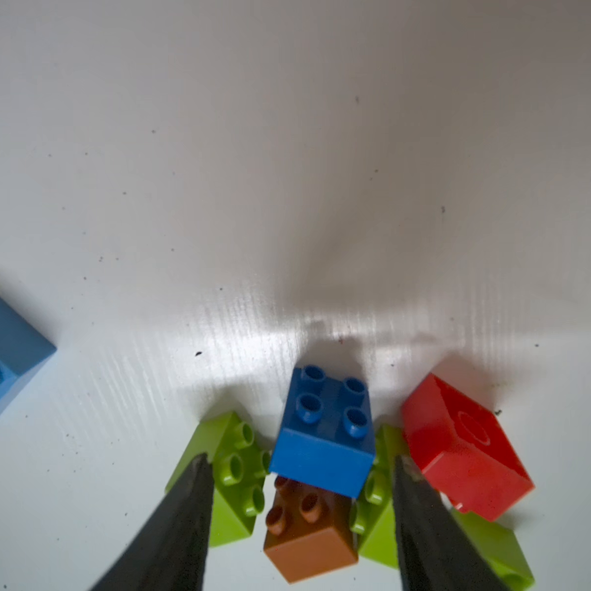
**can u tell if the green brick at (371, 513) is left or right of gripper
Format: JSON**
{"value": "right"}

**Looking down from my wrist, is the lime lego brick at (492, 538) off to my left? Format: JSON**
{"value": false}

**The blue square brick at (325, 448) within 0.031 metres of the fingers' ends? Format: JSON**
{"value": true}

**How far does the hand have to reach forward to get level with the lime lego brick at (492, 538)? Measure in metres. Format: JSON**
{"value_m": 0.021}

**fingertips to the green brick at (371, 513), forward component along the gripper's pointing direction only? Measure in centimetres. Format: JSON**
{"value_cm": 1.2}

